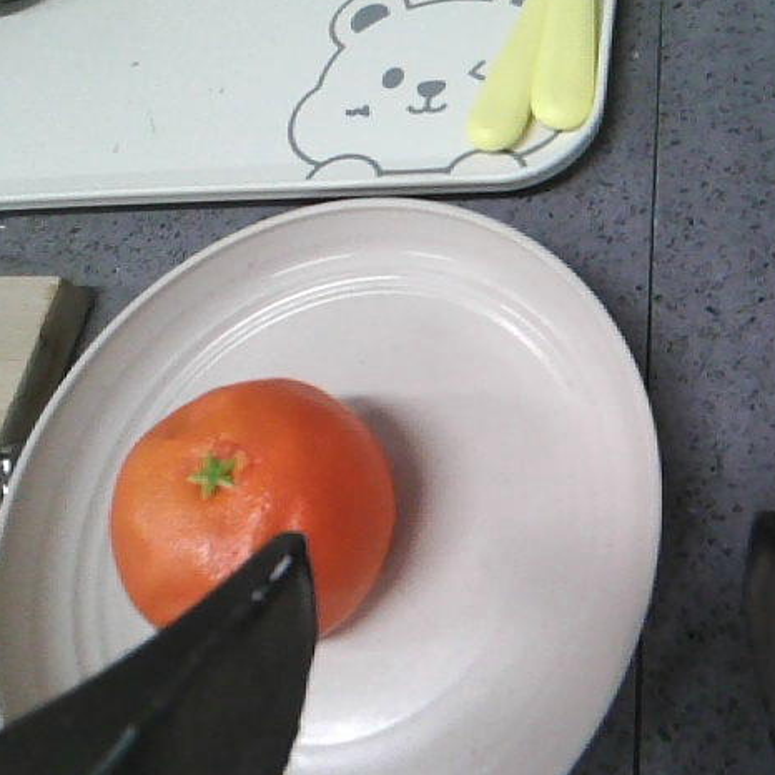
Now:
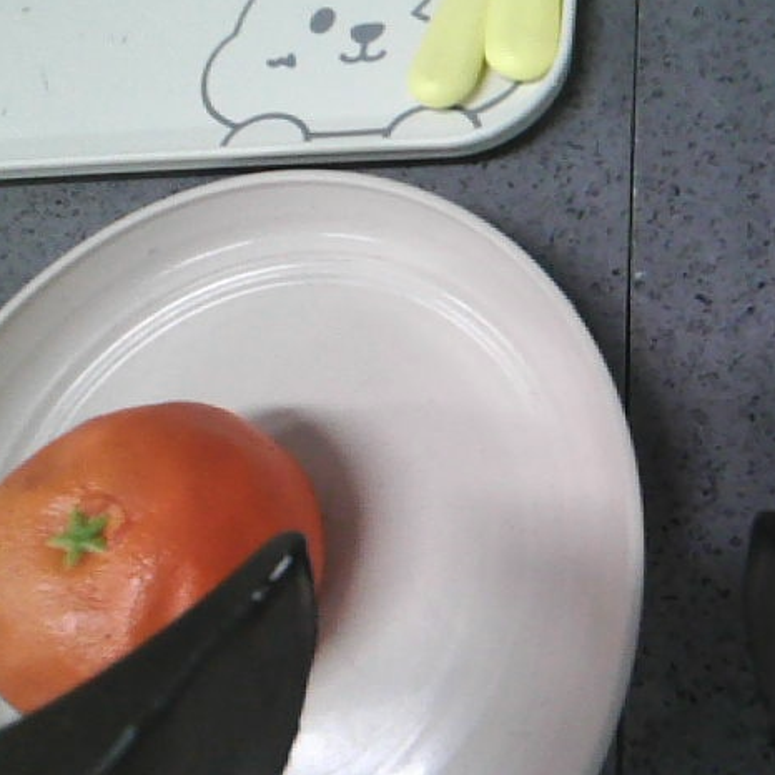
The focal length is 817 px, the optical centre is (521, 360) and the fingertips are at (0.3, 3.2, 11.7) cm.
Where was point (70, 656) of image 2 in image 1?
[204, 568]
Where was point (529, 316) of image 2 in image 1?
[569, 317]
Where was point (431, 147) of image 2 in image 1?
[483, 183]
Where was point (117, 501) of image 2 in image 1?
[242, 448]
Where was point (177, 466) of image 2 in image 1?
[289, 424]
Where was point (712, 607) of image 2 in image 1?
[717, 563]
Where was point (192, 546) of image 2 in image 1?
[301, 485]
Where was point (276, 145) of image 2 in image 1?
[353, 180]
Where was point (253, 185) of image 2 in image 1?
[336, 211]
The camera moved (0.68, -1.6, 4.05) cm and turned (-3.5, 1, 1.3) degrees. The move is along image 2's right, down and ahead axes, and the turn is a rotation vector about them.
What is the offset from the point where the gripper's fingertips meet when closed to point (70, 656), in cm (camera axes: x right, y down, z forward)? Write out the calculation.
Match in image 1: (204, 568)
Lens distortion: small
With the camera's turn undone = (204, 568) rotated by (3.5, -1, -1.3) degrees = (196, 524)
Disparity in y = 524 - 656 = -132 px
Pixels from centre = 524 - 360 = 164 px
Depth = (focal length × move down - pixels from centre × move ahead) / disparity = (817 × (-1.6) - 164 × 4.05) / (-132) = (-1307.2 - 664.2) / (-132) = -1971.4 / (-132) = 14.9 cm
Right of the camera ≈ -8.1 cm
Down from the camera ≈ 5.3 cm
Offset = (right, down, depth) - fingertips = (-8.1, 5.3, 14.9) - (0.3, 3.2, 11.7) = (-8.4, 2.1, 3.2) cm
Between the fingers? no
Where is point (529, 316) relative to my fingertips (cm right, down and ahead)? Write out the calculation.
Match in image 1: (569, 317)
Lens distortion: small
With the camera's turn undone = (569, 317) rotated by (3.5, -1, -1.3) degrees = (553, 266)
Disparity in y = 266 - 316 = -50 px
Pixels from centre = 266 - 360 = -94 px
Depth = (focal length × move down - pixels from centre × move ahead) / disparity = (817 × (-1.6) - (-94) × 4.05) / (-50) = (-1307.2 - (-380.7)) / (-50) = -926.5 / (-50) = 18.5 cm
Right of the camera = (x - centre x) × depth / focal length = (529 - 521) × 18.5 / 817 = 0.2 cm
Down from the camera = (y - centre y) × depth / focal length = (316 - 360) × 18.5 / 817 = -1.0 cm
Offset = (right, down, depth) - fingertips = (0.2, -1.0, 18.5) - (0.3, 3.2, 11.7) = (-0.1, -4.2, 6.8) cm
Between the fingers? no
